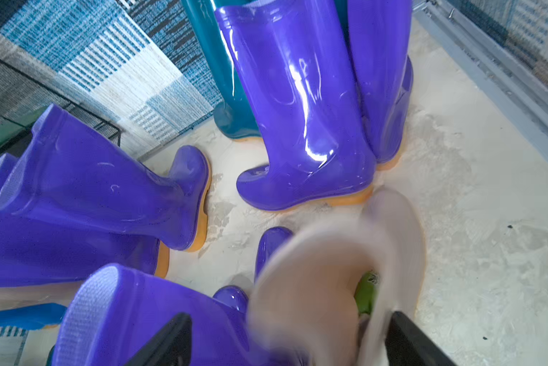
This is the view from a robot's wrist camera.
> If a second camera were placed far out along the first camera's view direction, facing back at it, which object would it see as more distant, the tall purple boot at (75, 183) or the shorter glossy purple rubber boot at (126, 303)?
the shorter glossy purple rubber boot
> Pulled directly away from the camera, would the tall purple boot at (75, 183) lead the way ahead of the shorter glossy purple rubber boot at (126, 303)?
yes
> To lose sight of the tall purple boot at (75, 183) as quickly as possible by panning, which way should the camera go, left or right?
right
> If this photo were turned upside down, which would then appear lower in it: the shorter glossy purple rubber boot at (126, 303) or the tall purple boot at (75, 183)?
the tall purple boot
